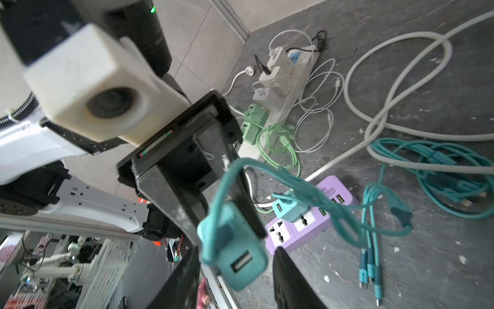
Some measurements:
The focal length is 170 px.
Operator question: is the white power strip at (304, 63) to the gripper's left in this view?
No.
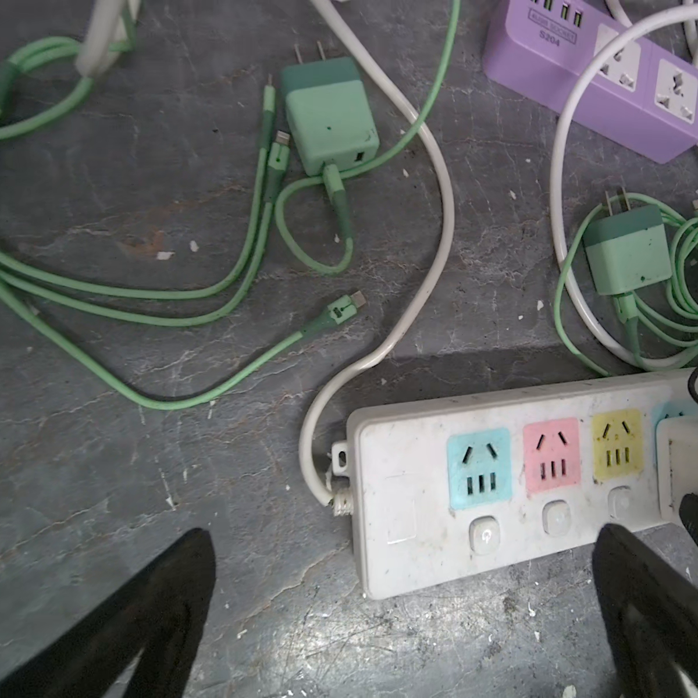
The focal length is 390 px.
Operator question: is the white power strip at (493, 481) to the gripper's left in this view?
No.
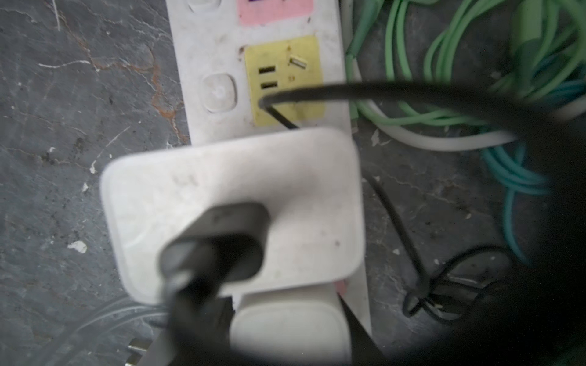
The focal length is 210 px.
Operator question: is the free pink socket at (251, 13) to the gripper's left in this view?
Yes.
